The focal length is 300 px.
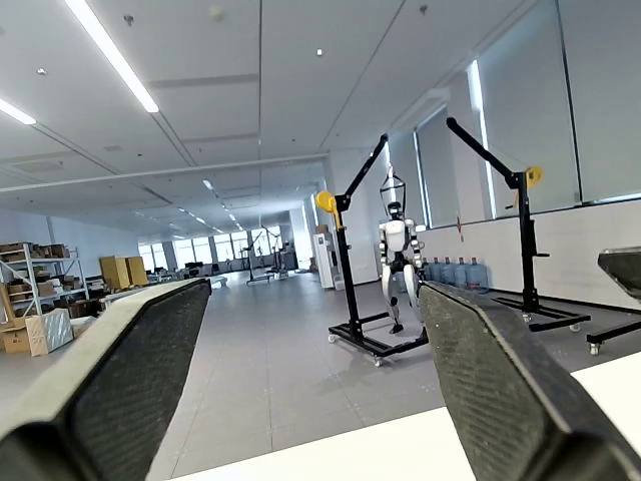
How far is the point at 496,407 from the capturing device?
6.0 cm

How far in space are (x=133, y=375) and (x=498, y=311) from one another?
7.7 centimetres

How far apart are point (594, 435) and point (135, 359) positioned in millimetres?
79

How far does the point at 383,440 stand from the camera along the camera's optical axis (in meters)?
0.396

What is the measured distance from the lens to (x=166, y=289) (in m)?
0.078

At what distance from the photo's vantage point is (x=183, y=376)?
0.082 meters

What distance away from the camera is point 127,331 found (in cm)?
6.0

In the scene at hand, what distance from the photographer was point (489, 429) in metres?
0.063

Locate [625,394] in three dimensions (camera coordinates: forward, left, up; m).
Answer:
(0.403, -0.411, -0.176)

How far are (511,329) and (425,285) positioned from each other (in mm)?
34

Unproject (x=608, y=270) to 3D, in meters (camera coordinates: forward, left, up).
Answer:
(0.197, -0.187, -0.004)

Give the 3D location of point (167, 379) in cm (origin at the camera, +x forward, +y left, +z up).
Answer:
(7.4, 3.7, -2.8)

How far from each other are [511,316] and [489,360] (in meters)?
0.011

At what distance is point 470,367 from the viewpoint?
0.070 meters

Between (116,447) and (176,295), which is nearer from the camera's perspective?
(116,447)

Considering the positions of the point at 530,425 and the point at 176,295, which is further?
the point at 176,295

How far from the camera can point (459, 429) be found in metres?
0.076

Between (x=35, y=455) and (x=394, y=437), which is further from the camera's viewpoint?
(x=394, y=437)

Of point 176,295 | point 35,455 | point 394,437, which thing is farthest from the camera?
point 394,437

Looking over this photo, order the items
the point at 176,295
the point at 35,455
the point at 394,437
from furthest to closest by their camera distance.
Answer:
1. the point at 394,437
2. the point at 176,295
3. the point at 35,455

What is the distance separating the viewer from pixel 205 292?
9.5 cm

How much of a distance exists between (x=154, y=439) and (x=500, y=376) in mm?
75

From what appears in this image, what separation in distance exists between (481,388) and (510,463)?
14mm
